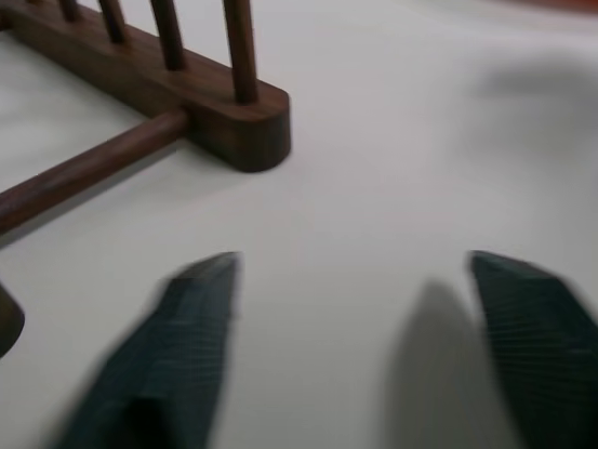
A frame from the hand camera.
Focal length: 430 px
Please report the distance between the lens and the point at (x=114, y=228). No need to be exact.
5 inches
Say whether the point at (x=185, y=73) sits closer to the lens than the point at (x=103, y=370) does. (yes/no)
No
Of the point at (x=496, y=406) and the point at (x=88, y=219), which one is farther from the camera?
The point at (x=88, y=219)
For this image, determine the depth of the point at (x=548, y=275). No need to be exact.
3 inches
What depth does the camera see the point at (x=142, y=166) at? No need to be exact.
6 inches
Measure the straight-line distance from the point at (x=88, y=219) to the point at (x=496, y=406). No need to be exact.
5 inches
